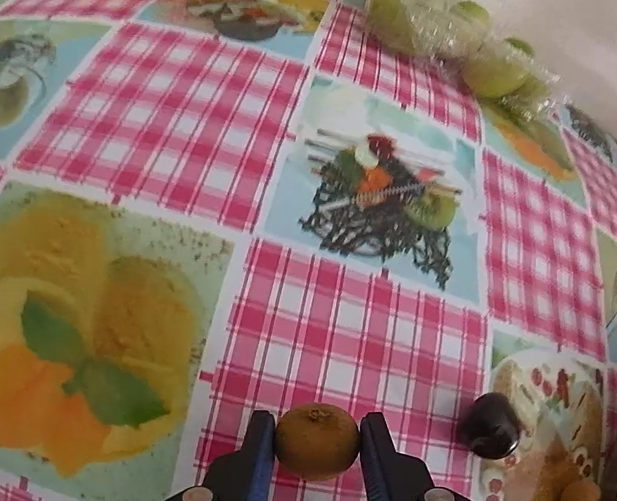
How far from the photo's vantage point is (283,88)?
0.21 meters

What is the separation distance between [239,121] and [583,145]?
1.172ft

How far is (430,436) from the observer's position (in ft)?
0.50

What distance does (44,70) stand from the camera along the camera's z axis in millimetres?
176

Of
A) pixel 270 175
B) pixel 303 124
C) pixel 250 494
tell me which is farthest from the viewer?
pixel 303 124

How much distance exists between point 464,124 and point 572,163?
0.465 ft

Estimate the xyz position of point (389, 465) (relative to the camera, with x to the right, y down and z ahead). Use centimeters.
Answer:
(2.0, 5.2, 8.6)

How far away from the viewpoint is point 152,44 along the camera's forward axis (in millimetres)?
204

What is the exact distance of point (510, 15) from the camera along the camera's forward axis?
315mm

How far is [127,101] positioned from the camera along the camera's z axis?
7.12 inches

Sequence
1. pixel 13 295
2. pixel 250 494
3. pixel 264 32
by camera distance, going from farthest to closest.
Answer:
pixel 264 32
pixel 13 295
pixel 250 494

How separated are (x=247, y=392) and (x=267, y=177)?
9.7 cm

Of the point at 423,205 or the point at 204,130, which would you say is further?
the point at 423,205

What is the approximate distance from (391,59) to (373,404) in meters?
0.24

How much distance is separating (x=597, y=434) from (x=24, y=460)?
1.005ft

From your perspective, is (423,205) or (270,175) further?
(423,205)

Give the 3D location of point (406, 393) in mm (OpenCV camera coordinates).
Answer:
(43, 60, 158)

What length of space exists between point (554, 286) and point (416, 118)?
0.14m

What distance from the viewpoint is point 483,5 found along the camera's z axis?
30.8cm

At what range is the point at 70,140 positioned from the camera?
0.16 m

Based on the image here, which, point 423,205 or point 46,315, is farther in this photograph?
point 423,205

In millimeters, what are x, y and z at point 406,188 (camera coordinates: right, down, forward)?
(52, -35, 210)

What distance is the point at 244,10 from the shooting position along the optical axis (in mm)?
244
